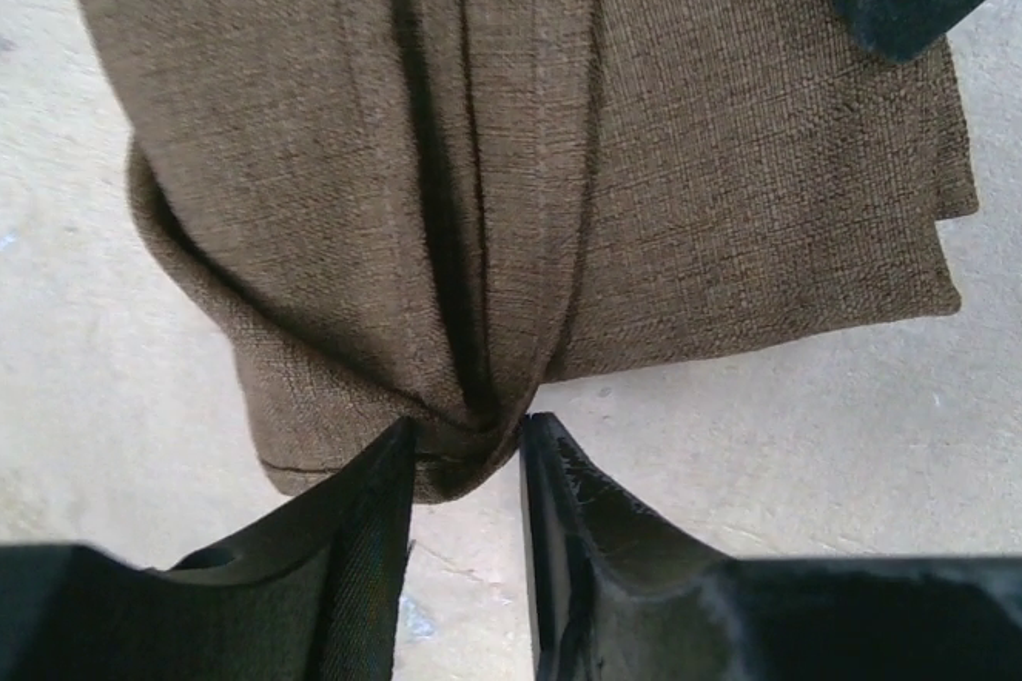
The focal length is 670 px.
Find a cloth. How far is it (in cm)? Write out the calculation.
Pixel: (523, 164)
Opposite edges: (136, 221), (934, 221)
Size in pixels = 934 − 136 = 798 px
Physical size ≈ 16.7 cm
Distance from the camera = focal length × physical size / size in pixels = 670 × 16.7 / 798 = 14.0 cm
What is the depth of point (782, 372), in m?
0.149
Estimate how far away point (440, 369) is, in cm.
14.3
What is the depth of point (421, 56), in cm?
13.0
